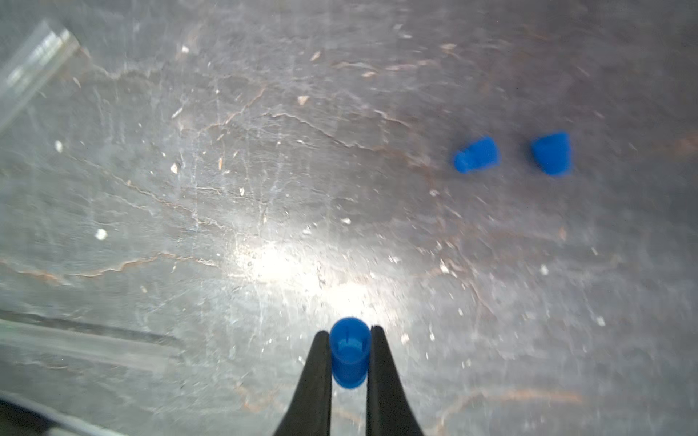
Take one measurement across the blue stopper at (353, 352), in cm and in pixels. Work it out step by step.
Physical span: about 1.3 cm
Edge pixels: (331, 352), (369, 352)
Apparent span = 369 - 331 = 38 px
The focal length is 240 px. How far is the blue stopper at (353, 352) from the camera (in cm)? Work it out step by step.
Distance = focal length * physical span / apparent span = 240 * 1.3 / 38 = 8.2 cm
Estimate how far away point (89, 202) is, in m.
0.168
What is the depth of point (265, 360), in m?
0.181
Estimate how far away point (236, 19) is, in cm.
14.5
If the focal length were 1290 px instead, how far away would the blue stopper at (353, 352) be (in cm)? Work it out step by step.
Distance = focal length * physical span / apparent span = 1290 * 1.3 / 38 = 44.1 cm
